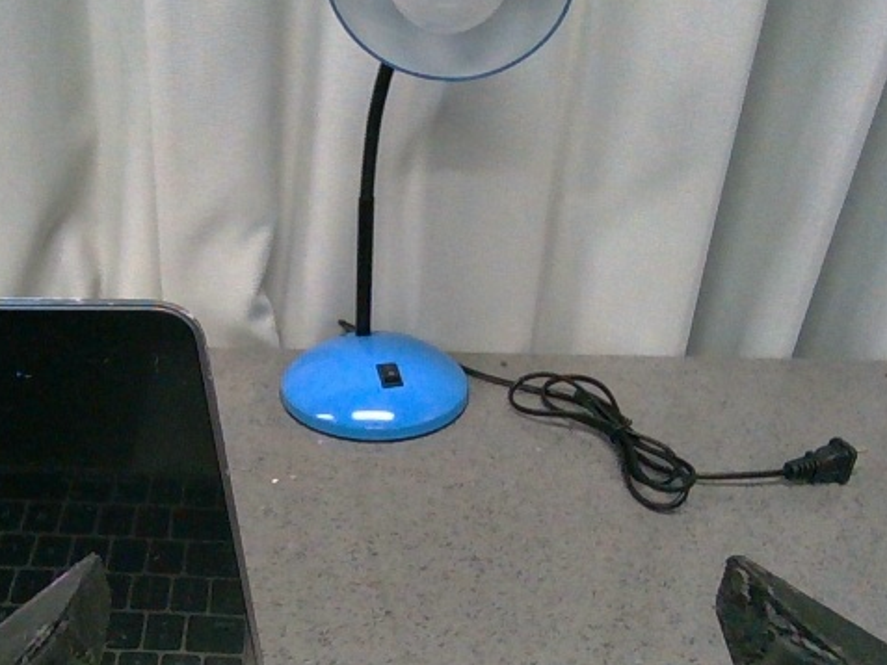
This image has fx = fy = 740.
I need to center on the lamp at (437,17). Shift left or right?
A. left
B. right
B.
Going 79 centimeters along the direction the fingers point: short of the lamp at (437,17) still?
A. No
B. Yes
A.
